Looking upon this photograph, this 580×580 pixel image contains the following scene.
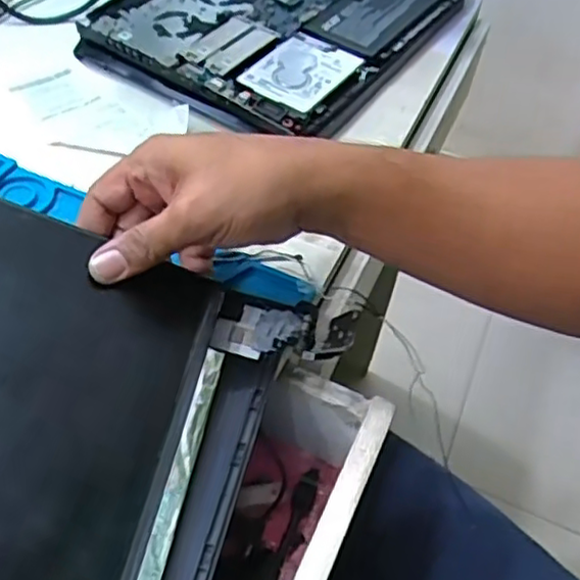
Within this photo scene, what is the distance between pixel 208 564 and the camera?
328 millimetres

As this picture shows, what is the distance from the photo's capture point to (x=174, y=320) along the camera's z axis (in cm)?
38.9

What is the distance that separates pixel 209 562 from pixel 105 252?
0.170 meters

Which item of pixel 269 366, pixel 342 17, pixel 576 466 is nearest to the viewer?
pixel 269 366

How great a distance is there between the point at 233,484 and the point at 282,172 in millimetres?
165

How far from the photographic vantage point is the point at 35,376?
33.8 centimetres

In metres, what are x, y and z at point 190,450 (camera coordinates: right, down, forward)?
(-0.051, 0.081, 0.350)

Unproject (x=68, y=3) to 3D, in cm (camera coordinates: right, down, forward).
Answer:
(-25.2, -32.7, 76.0)

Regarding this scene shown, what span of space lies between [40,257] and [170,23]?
1.158 feet

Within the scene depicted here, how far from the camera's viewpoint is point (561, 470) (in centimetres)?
127.2

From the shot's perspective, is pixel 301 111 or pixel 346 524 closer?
pixel 346 524

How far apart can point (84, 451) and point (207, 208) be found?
0.438 ft

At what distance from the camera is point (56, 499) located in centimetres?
31.2

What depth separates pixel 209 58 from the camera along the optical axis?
58.7cm

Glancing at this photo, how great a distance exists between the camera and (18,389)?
0.332m

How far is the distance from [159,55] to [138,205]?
0.248 metres

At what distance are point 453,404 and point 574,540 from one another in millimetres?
278

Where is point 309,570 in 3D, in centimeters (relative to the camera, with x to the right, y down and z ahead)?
(1.0, 14.5, 36.3)

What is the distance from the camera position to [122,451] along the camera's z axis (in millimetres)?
334

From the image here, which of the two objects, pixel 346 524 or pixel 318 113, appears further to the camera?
pixel 318 113

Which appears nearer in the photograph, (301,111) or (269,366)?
(269,366)

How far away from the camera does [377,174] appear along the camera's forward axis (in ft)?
1.212

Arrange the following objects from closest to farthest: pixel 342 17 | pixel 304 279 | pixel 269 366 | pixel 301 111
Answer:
pixel 269 366 → pixel 304 279 → pixel 301 111 → pixel 342 17
